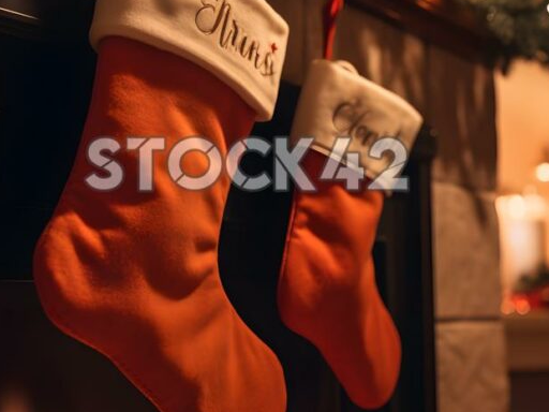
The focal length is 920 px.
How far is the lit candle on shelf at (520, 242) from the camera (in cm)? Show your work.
Edges: (501, 195), (510, 291)
Physical size ≈ 31.8 cm
Size in pixels = √((510 - 501)² + (291 - 195)²) = 96 px
Distance from the camera = focal length × physical size / size in pixels = 920 × 31.8 / 96 = 304.8 cm
